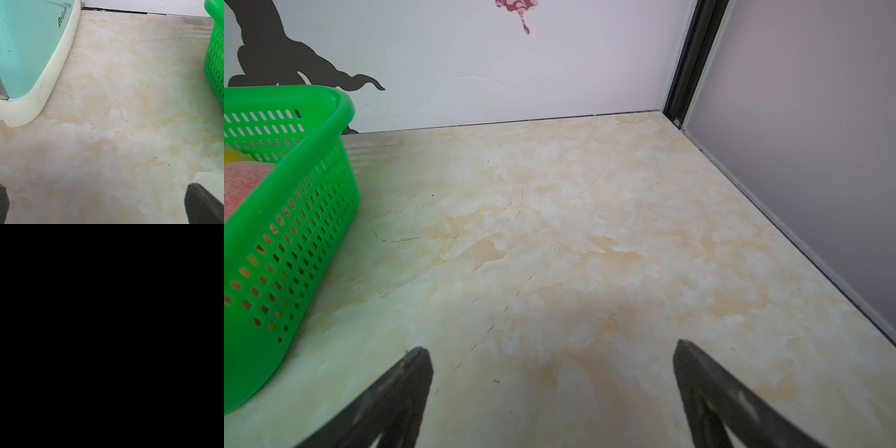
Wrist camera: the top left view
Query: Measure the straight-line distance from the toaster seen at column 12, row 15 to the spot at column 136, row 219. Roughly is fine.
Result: 7 inches
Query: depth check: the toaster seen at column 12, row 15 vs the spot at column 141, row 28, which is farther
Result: the spot at column 141, row 28
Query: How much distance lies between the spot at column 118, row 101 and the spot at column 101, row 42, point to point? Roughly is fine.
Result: 5 inches
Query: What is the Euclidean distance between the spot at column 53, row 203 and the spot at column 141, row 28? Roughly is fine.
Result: 12 inches
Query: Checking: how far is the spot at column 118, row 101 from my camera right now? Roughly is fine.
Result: 9 inches
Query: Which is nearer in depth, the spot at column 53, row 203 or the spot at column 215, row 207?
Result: the spot at column 215, row 207
